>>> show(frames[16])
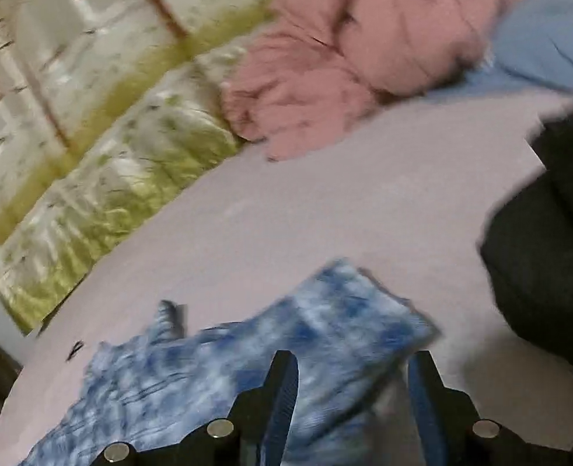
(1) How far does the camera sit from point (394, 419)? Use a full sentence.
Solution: From where the picture was taken, point (394, 419) is about 17.9 cm away.
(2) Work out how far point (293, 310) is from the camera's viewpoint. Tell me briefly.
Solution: Measured from the camera, point (293, 310) is 26.9 cm away.
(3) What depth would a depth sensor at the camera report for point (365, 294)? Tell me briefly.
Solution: The photo places point (365, 294) at a depth of 24.6 cm.
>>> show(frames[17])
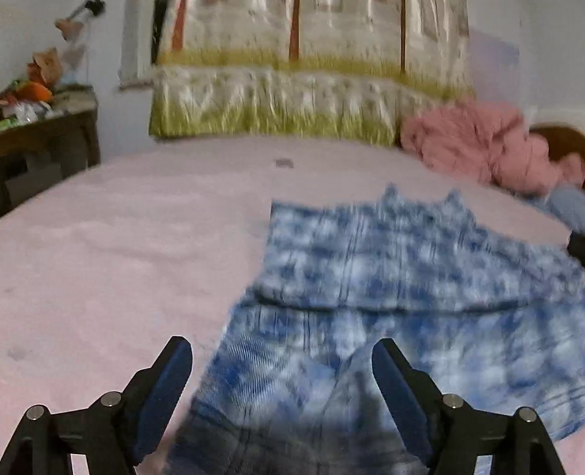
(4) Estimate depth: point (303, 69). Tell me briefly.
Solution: The distance from the camera to point (303, 69) is 114.4 cm.
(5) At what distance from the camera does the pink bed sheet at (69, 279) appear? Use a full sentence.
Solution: The camera depth at the pink bed sheet at (69, 279) is 25.0 cm.
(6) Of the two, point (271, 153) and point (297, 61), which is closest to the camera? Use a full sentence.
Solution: For point (271, 153) versus point (297, 61), closer to the camera is point (271, 153).
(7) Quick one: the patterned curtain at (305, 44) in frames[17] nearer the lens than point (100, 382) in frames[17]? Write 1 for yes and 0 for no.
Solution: 0
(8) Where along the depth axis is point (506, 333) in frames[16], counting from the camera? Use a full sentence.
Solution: In camera coordinates, point (506, 333) in frames[16] has a depth of 17.6 cm.
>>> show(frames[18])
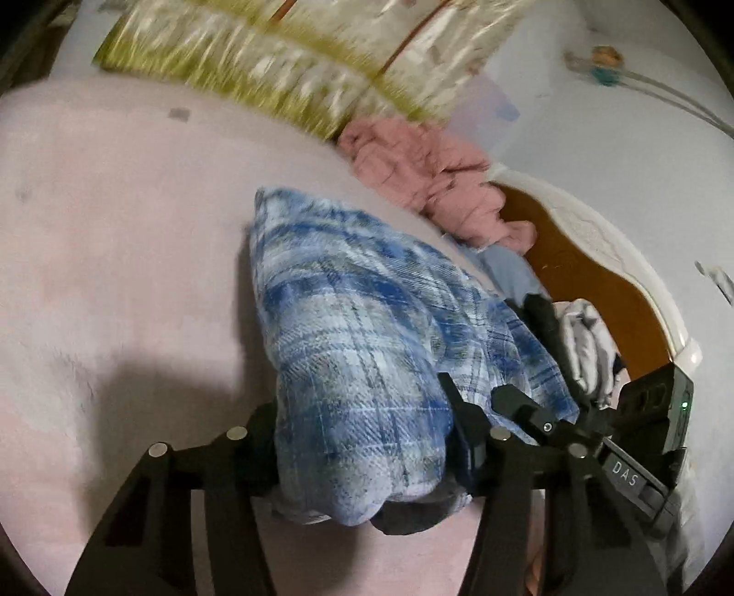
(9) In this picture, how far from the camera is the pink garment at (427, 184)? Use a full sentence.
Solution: In camera coordinates, the pink garment at (427, 184) has a depth of 91.4 cm.
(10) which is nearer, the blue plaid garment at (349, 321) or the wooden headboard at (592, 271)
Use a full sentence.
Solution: Looking at the blue plaid garment at (349, 321) and the wooden headboard at (592, 271), what sits nearer the lens is the blue plaid garment.
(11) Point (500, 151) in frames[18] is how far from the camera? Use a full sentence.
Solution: Judging by eye, point (500, 151) in frames[18] is 132.6 cm from the camera.
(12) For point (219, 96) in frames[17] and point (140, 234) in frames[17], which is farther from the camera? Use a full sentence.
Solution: Measured from the camera, the farther of point (219, 96) in frames[17] and point (140, 234) in frames[17] is point (219, 96) in frames[17].
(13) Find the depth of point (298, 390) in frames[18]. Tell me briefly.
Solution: The camera depth at point (298, 390) in frames[18] is 8.2 cm.
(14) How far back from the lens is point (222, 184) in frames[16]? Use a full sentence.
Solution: Judging by eye, point (222, 184) in frames[16] is 86.8 cm from the camera.
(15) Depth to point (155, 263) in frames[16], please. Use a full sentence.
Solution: From the lens, point (155, 263) in frames[16] is about 70.9 cm away.
